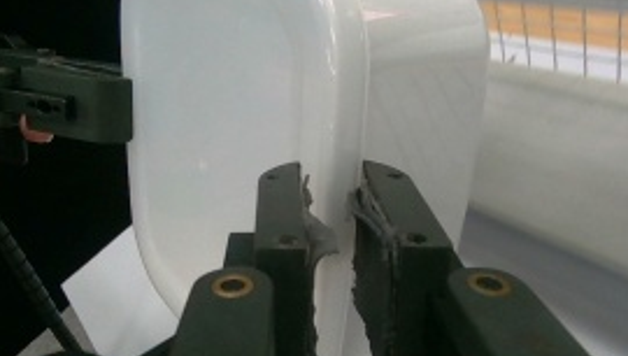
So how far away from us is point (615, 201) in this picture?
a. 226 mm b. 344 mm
b. 344 mm
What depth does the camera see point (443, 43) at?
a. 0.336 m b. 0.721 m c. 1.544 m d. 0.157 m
d. 0.157 m
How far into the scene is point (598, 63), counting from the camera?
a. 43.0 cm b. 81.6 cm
a. 43.0 cm
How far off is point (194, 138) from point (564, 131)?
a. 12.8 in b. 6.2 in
a. 12.8 in
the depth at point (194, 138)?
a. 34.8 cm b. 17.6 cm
b. 17.6 cm
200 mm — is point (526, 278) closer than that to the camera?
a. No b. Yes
a. No
